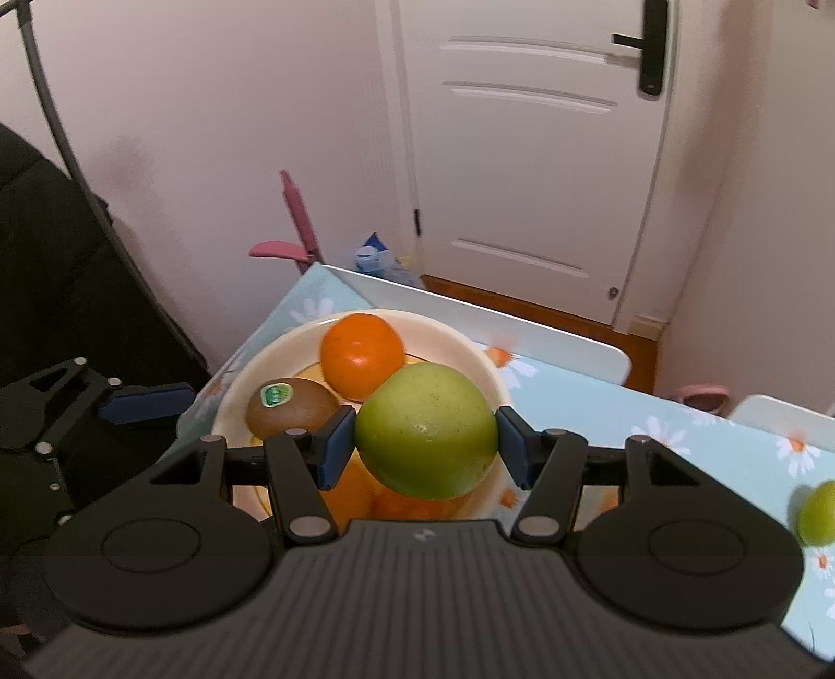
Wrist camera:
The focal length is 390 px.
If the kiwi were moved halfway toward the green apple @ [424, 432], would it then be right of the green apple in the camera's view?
no
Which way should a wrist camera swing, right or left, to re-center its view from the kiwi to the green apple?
right
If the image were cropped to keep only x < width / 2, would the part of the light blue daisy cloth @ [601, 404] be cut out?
yes
